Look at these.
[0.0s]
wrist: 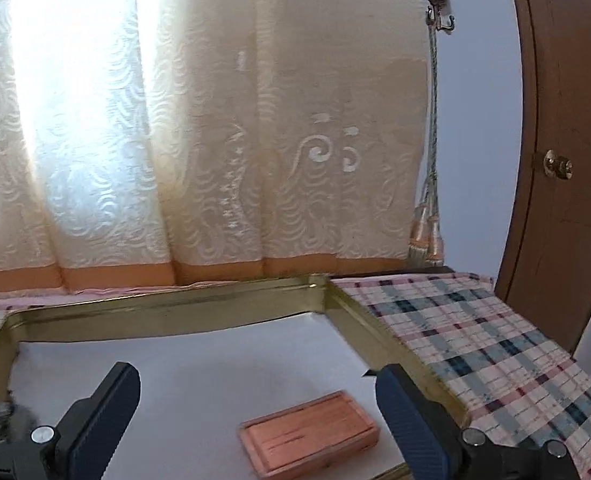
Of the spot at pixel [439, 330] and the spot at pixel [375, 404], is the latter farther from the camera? nope
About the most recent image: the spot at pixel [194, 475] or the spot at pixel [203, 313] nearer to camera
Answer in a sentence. Between the spot at pixel [194, 475] and the spot at pixel [203, 313], the one more in the foreground is the spot at pixel [194, 475].
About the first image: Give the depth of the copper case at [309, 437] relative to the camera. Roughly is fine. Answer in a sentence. Seen from the camera, the copper case at [309, 437] lies at a depth of 16 centimeters.
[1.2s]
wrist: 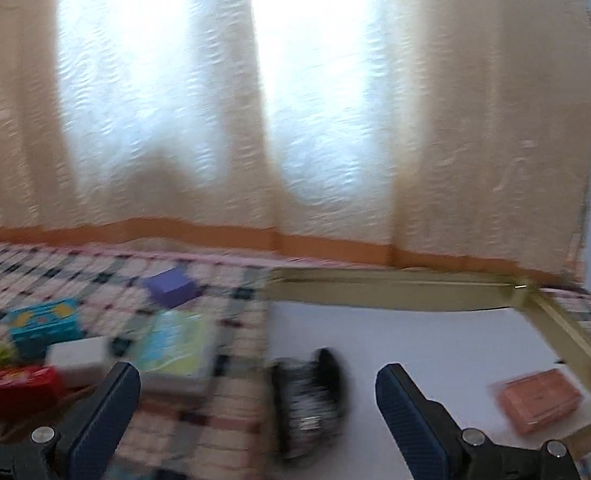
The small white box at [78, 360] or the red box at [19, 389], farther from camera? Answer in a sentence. Of the small white box at [78, 360] and the red box at [19, 389], the one farther from the camera is the small white box.
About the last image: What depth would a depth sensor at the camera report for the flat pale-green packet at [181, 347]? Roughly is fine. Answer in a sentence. Measured from the camera, the flat pale-green packet at [181, 347] is 21 centimeters away.
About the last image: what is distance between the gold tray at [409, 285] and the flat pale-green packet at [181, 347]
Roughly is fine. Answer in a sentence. The distance from the gold tray at [409, 285] to the flat pale-green packet at [181, 347] is 21 centimeters.
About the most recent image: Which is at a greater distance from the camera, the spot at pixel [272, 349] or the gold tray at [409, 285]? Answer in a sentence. Of the pair the spot at pixel [272, 349] and the gold tray at [409, 285], the one farther out is the gold tray at [409, 285].
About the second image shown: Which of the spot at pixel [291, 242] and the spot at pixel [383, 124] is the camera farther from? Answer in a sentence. Looking at the spot at pixel [291, 242] and the spot at pixel [383, 124], the one further back is the spot at pixel [291, 242].
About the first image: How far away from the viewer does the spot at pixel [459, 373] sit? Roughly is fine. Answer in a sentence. The camera sees the spot at pixel [459, 373] at a depth of 25 centimeters.
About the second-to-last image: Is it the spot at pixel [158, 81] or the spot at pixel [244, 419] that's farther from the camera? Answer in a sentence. Between the spot at pixel [158, 81] and the spot at pixel [244, 419], the more distant from the lens is the spot at pixel [158, 81].
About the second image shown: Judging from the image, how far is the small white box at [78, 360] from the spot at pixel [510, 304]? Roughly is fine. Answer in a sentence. The segment joining the small white box at [78, 360] and the spot at pixel [510, 304] has a length of 41 centimeters.
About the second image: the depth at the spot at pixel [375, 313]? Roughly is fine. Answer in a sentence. The spot at pixel [375, 313] is at a depth of 29 centimeters.
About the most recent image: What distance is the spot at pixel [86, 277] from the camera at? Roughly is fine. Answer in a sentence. The camera sees the spot at pixel [86, 277] at a depth of 33 centimeters.
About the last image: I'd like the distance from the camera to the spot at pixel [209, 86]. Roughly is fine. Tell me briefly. The spot at pixel [209, 86] sits 32 centimeters from the camera.
